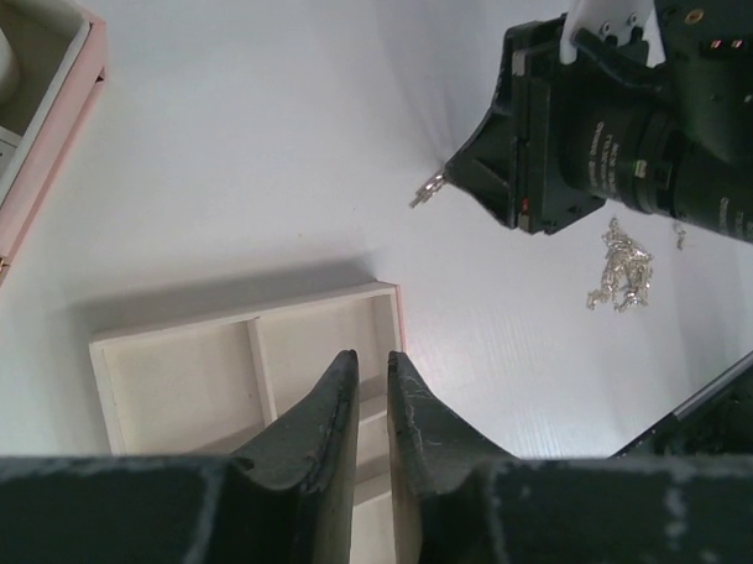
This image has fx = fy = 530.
Operator: Along the gripper's pointing direction, would the pink jewelry box located at [9, 197] lie beyond a 20 centimeters advance?
Robot: No.
Operator: The gripper must shift which way to line up with the pink jewelry box located at [9, 197], left or right?
Robot: Left.
